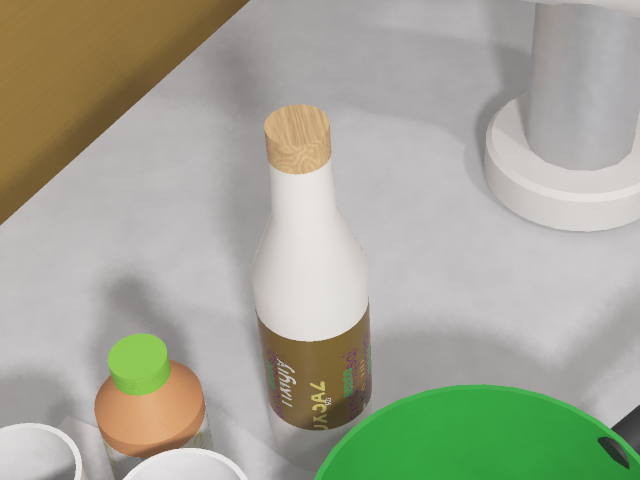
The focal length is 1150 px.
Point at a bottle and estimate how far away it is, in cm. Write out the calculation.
Pixel: (148, 405)
Edges: (128, 336), (163, 451)
Span in the image = √((163 - 128)² + (451 - 336)²) = 120 px
Real span ≈ 6.2 cm
Distance = focal length · real span / span in the image = 1150 · 6.2 / 120 = 59.4 cm
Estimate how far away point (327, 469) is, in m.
0.55
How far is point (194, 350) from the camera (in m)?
0.73
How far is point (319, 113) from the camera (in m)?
0.53
